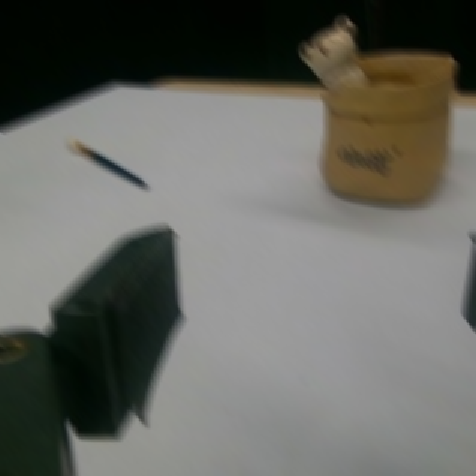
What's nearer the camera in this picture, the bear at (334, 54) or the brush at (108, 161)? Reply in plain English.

The bear is nearer the lens.

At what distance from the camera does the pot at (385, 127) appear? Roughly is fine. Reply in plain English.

Estimated at 0.24 metres.

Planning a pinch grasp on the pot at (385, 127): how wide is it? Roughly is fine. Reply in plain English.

About 0.07 metres across.

